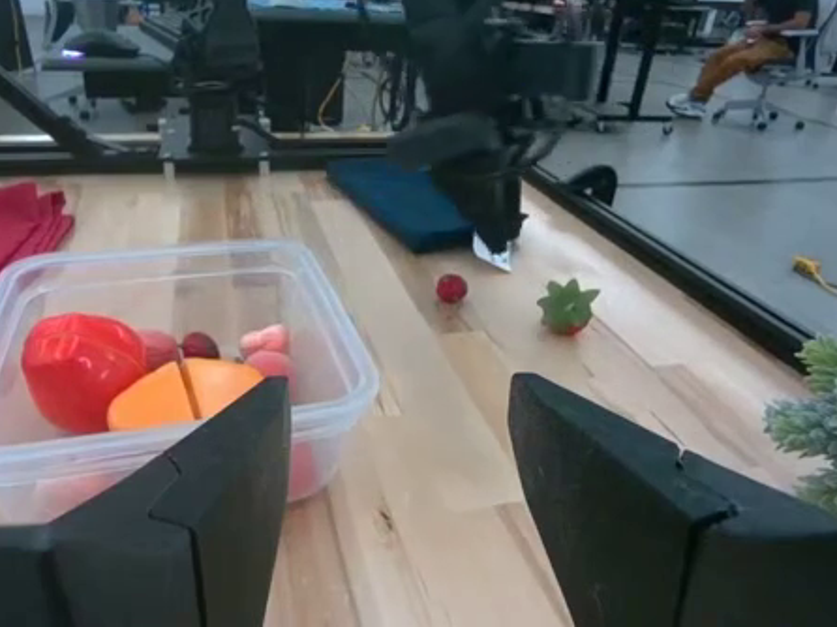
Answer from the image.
1. What is the depth gap between the gripper fingertips and the red tomato located at (85, 351), along the approach direction only?
Estimated 0.166 m.
2. please estimate depth for the small red ball located at (451, 286)
Maybe 0.455 m.
3. The red tomato located at (85, 351), relative to the gripper: left side or right side?
Left.
4. Does the end effector need a leftward or rightward shift to align with the small red ball located at (451, 286)?
It's right for the small red ball located at (451, 286).
